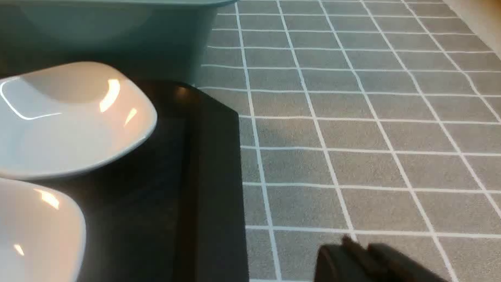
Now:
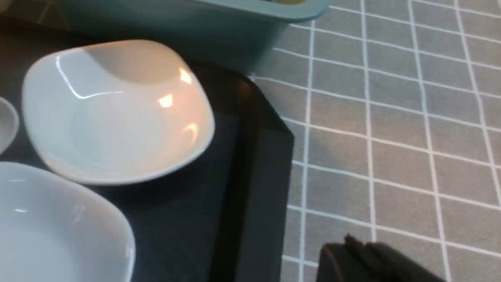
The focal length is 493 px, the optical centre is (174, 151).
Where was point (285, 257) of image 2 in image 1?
[250, 226]
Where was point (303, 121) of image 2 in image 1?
[248, 115]
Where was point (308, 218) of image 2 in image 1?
[270, 190]
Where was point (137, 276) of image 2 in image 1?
[96, 267]
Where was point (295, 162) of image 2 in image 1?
[245, 146]
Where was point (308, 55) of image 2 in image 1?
[242, 66]
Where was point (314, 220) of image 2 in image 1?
[276, 191]
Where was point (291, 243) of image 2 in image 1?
[256, 214]
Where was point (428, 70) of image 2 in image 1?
[357, 61]
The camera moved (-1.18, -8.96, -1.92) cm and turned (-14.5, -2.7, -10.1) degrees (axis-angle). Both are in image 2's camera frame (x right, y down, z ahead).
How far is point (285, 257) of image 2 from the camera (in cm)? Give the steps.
Match in image 1: (250, 226)
Lens distortion: small
Without the rotation = (250, 226) rotated by (14.5, 2.7, 10.1) degrees = (270, 115)
Disparity in y = 115 - 257 = -142 px
Pixels from centre = 115 - 151 = -36 px
Depth = (focal length * move down - pixels from centre * move ahead) / disparity = (493 * (-8.96) - (-36) * (-1.92)) / (-142) = (-4417.28 - 69.12) / (-142) = -4486.4 / (-142) = 31.6 cm
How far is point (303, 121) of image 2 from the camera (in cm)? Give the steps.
Match in image 1: (248, 115)
Lens distortion: small
Without the rotation = (248, 115) rotated by (14.5, 2.7, 10.1) degrees = (293, 1)
Disparity in y = 1 - 121 = -120 px
Pixels from centre = 1 - 151 = -150 px
Depth = (focal length * move down - pixels from centre * move ahead) / disparity = (493 * (-8.96) - (-150) * (-1.92)) / (-120) = (-4417.28 - 288) / (-120) = -4705.28 / (-120) = 39.2 cm
